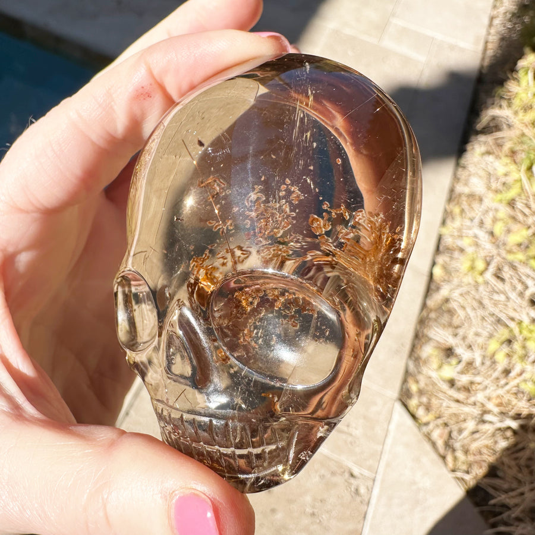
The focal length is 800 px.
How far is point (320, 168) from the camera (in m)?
0.145
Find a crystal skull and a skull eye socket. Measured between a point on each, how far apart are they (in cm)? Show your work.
Crystal skull: at (266, 259), depth ≈ 14.5 cm
Skull eye socket: at (134, 312), depth ≈ 15.3 cm
Gap across the image ≈ 2.7 cm
Depth gap = 15.3 - 14.5 = 0.8 cm
Total distance = √(gap across the image² + depth gap²) = √(2.7² + 0.8²) = 2.8 cm
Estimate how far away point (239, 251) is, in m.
0.145
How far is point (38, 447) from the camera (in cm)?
14.6
